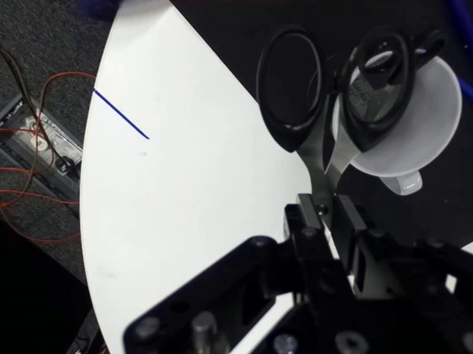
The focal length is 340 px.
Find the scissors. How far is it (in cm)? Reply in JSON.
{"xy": [298, 135], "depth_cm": 15.9}
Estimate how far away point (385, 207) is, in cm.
36.6
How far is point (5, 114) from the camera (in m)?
1.009
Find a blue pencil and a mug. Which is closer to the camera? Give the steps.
Blue pencil: pixel (471, 94), depth ≈ 31.7 cm
Mug: pixel (414, 143), depth ≈ 26.2 cm
Compare the depths: 26.2 < 31.7
Closer: mug
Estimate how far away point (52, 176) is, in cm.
110.1
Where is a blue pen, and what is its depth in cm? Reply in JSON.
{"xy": [465, 23], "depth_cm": 29.4}
